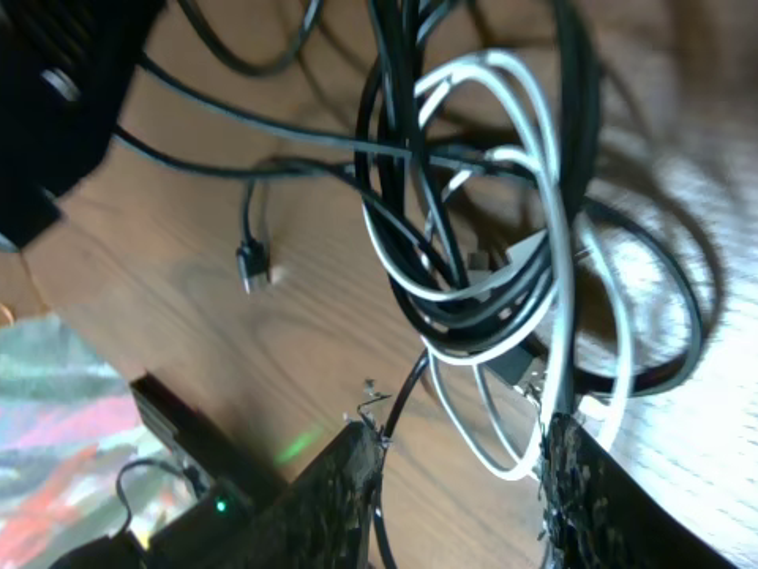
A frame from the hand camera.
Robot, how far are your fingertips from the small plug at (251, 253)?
approx 20.9 cm
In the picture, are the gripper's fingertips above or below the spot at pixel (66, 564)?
above
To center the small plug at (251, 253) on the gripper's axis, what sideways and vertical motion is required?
10.3 cm left, then 2.7 cm down
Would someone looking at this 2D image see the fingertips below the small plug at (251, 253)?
yes
